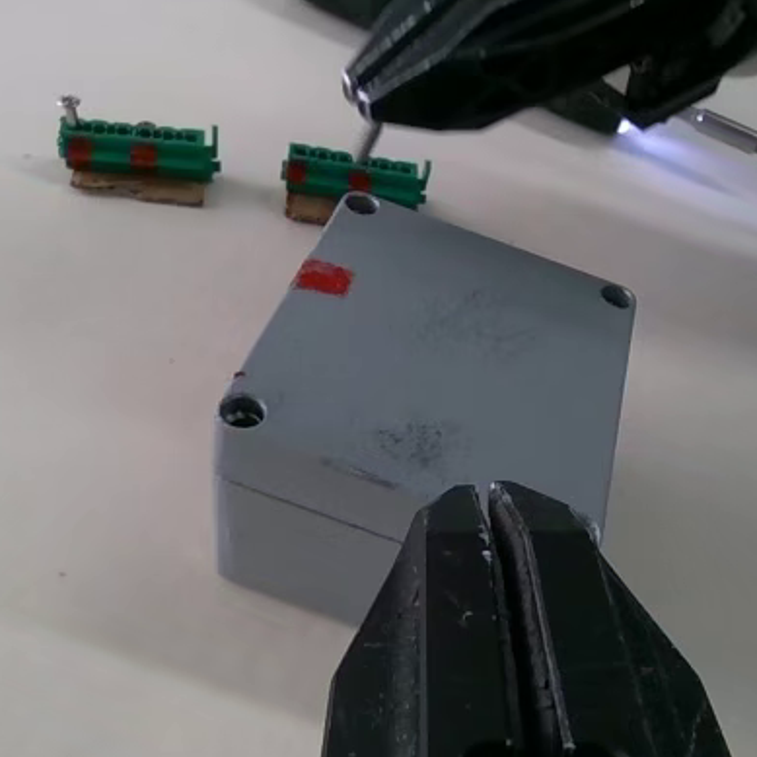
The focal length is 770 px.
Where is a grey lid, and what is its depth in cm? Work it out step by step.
Pixel: (432, 353)
Edges: (267, 328), (613, 447)
Span in the image = sqrt((613 - 267)^2 + (447 - 328)^2) = 366 px
Real span: about 7.3 cm
Distance from the camera = focal length * real span / span in the image = 770 * 7.3 / 366 = 15.4 cm
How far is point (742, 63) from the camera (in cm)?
16.9
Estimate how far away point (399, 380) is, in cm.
15.3
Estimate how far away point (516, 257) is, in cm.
18.2
